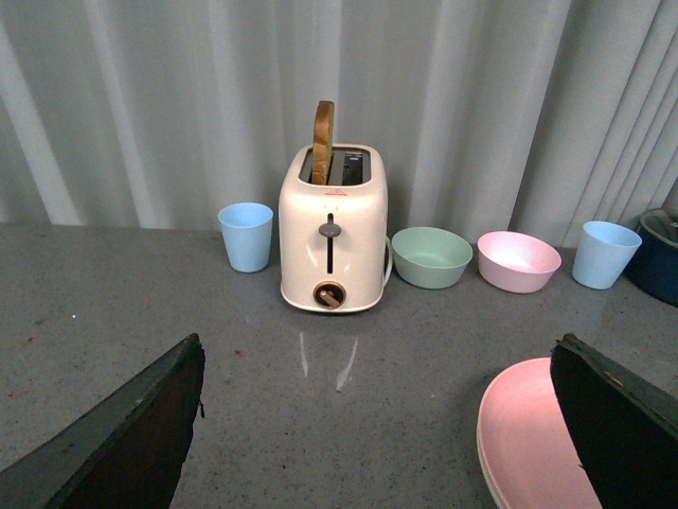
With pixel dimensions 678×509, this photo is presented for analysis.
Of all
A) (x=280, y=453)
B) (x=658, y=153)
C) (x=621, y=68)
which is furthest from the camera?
(x=658, y=153)

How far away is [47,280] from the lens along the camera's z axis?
60.5 centimetres

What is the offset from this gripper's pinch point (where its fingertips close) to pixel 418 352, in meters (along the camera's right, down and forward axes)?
(0.086, 0.088, 0.401)

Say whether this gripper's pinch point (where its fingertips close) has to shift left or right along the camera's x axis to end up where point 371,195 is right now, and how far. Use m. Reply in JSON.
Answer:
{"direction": "right", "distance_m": 0.029}

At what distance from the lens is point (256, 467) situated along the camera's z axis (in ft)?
1.217

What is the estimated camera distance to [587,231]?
61.0 centimetres

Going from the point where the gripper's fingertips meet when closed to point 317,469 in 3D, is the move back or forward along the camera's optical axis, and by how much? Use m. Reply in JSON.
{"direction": "forward", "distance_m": 0.269}

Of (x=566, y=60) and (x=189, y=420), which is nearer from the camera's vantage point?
(x=189, y=420)

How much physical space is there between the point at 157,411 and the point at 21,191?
857 millimetres

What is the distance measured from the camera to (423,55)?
586 millimetres

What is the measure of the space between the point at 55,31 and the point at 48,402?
1.692ft

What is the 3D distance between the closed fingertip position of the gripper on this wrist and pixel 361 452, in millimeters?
324

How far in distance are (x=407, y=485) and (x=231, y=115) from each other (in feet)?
1.752

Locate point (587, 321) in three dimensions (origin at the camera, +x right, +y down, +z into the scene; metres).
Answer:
(0.333, 0.082, 0.562)

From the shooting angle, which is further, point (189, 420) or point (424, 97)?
point (424, 97)

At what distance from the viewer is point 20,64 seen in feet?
1.969

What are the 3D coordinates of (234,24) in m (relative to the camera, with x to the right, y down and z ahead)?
(-0.140, -0.318, 0.566)

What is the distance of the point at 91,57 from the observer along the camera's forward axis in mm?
610

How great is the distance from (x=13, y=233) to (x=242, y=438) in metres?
0.611

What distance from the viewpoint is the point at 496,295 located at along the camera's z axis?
1.996ft

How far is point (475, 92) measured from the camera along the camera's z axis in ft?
2.060

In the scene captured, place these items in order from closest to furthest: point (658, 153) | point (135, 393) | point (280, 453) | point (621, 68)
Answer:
point (135, 393) < point (280, 453) < point (621, 68) < point (658, 153)

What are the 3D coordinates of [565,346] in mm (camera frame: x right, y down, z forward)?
(52, 20, 96)

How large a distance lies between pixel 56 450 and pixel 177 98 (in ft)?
2.222

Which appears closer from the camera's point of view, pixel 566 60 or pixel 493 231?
pixel 566 60

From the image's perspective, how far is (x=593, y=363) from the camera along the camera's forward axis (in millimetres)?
87

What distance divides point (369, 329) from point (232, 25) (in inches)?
17.41
